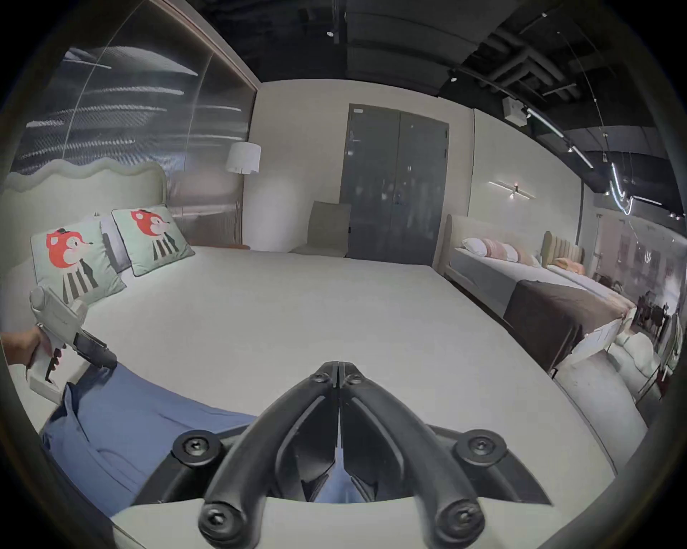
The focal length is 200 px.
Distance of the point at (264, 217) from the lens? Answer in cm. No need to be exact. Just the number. 258
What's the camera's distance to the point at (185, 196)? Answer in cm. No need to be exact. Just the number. 141
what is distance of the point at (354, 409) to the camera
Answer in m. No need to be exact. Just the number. 0.08
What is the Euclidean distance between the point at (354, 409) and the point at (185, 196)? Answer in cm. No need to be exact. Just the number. 212
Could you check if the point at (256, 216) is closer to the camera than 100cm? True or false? False
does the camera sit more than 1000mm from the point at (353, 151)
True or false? True
